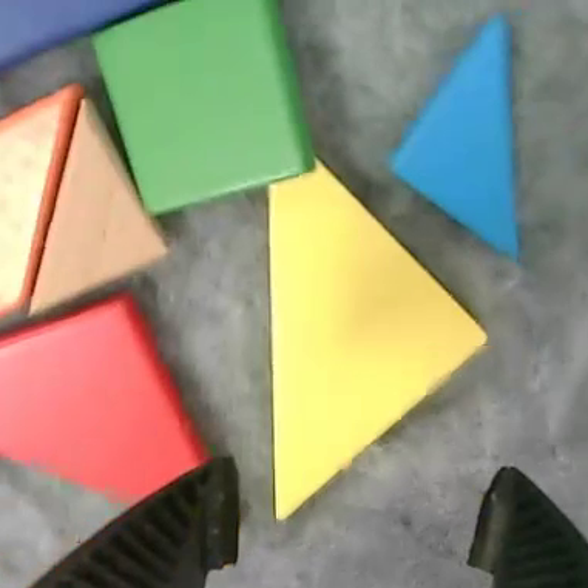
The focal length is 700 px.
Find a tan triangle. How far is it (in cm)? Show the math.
Location: (101, 216)
Opposite edges: (56, 204), (159, 230)
Span in the image = √((159 - 56)² + (230 - 204)²) = 106 px
True span ≈ 2.2 cm
Distance = focal length × true span / span in the image = 700 × 2.2 / 106 = 14.5 cm
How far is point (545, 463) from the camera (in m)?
0.178
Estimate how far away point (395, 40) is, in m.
0.141
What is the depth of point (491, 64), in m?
0.136
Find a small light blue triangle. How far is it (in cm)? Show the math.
Location: (471, 139)
Opposite edges: (402, 141), (513, 137)
Span in the image = √((513 - 402)² + (141 - 137)²) = 111 px
True span ≈ 2.2 cm
Distance = focal length × true span / span in the image = 700 × 2.2 / 111 = 13.9 cm
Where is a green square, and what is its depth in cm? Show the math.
Location: (204, 101)
Opposite edges: (115, 122), (294, 72)
Span in the image = √((294 - 115)² + (122 - 72)²) = 186 px
True span ≈ 3.7 cm
Distance = focal length × true span / span in the image = 700 × 3.7 / 186 = 13.9 cm
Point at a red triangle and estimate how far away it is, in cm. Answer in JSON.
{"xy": [39, 394], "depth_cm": 16.3}
